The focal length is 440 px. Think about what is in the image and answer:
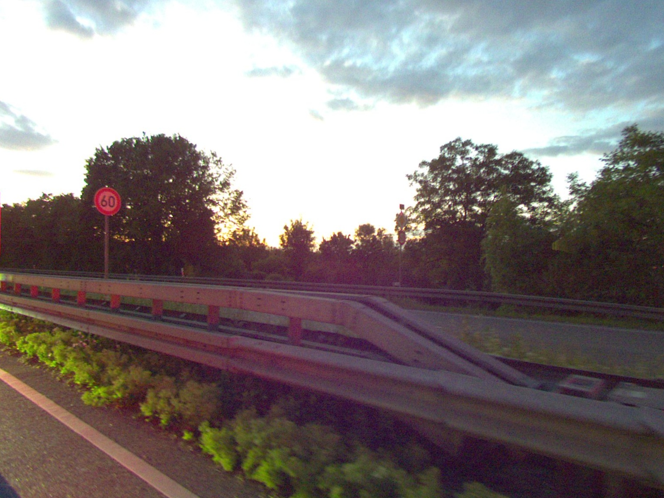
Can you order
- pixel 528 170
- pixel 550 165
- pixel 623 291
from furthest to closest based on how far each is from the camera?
pixel 528 170 > pixel 550 165 > pixel 623 291

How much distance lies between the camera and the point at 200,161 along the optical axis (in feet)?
114

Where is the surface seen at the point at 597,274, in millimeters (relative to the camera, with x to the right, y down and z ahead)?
(9513, 886, 15864)

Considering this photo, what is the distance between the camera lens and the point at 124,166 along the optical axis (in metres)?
34.9

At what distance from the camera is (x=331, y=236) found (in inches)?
3049

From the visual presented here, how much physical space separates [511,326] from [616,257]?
707 cm

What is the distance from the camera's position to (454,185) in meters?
32.3

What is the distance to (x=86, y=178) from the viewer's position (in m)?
36.8

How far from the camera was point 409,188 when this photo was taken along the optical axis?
3471 cm

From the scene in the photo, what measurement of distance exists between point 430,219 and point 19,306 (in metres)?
26.3

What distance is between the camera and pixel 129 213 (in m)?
31.2

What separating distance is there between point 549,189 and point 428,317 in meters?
25.3

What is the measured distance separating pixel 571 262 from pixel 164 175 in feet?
85.9

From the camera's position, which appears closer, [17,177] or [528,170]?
[17,177]

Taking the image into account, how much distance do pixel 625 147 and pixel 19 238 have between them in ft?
219

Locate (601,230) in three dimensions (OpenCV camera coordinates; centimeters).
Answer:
(998, -65, 1634)

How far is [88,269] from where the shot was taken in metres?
44.4

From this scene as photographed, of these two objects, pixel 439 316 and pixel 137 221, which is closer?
pixel 439 316

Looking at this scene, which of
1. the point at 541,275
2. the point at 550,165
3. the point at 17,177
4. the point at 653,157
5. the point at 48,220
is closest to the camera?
the point at 653,157

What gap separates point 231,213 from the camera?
3431 centimetres

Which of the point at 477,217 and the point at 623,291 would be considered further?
the point at 477,217

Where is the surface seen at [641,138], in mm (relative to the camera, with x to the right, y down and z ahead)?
(10040, -3470, 14335)

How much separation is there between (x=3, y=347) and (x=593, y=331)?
12805 mm
